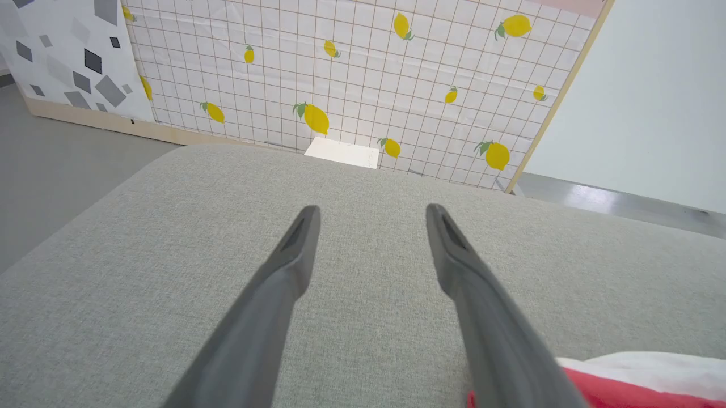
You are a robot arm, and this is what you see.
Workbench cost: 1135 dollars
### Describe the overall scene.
Two dark gripper fingers reach over a mostly bare grey surface. Behind it stands a white panel with a grid pattern and yellow lemons, next to a plain pale area on the right. Part of a red and white item shows at the lower right.

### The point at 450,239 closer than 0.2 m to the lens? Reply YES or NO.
YES

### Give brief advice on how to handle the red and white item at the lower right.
Grip it gently and lift slowly.

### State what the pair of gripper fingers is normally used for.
They are used for grasping and holding objects.

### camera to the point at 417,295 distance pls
about 0.236 m

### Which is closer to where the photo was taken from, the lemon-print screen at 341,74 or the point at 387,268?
the point at 387,268

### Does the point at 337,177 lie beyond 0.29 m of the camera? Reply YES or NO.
YES

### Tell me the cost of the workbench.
The workbench costs 1135 dollars.

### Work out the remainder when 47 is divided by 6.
The remainder is 5.

